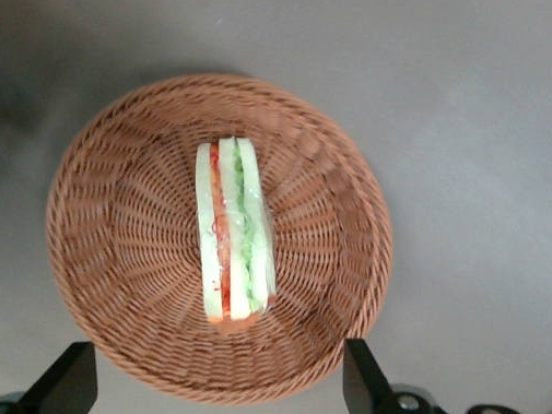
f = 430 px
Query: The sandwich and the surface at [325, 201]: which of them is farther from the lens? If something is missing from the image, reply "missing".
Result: The surface at [325, 201]
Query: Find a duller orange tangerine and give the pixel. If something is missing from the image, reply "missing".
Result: missing
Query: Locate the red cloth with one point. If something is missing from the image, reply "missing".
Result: missing
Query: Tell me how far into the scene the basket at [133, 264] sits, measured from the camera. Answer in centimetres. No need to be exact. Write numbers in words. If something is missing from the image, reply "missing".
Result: Forty-one centimetres
